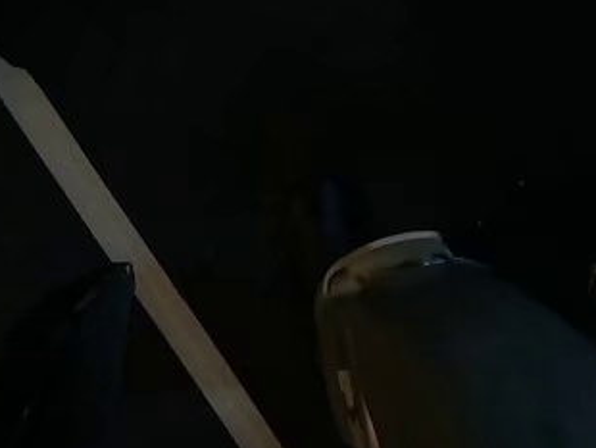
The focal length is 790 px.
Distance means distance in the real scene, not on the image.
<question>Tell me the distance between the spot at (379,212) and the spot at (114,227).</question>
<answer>22.4 cm</answer>
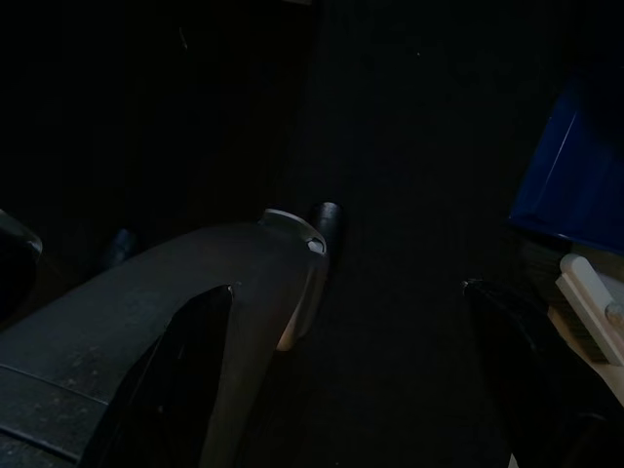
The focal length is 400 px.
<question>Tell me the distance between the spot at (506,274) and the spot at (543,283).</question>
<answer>5.4 cm</answer>
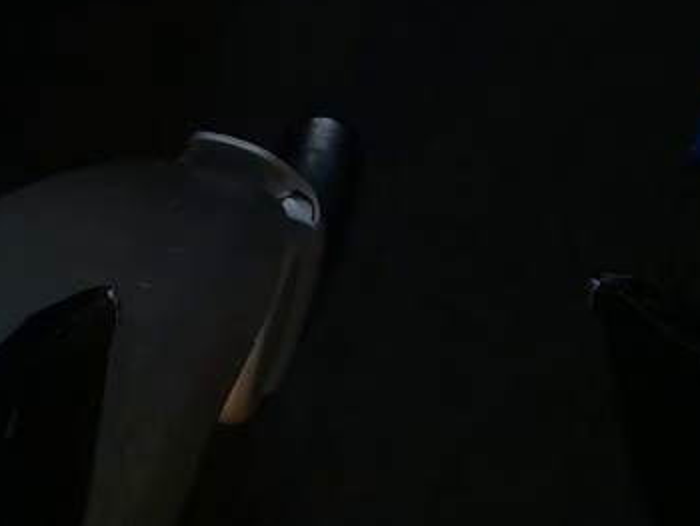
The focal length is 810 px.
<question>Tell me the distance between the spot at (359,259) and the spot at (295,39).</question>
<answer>17.0 cm</answer>
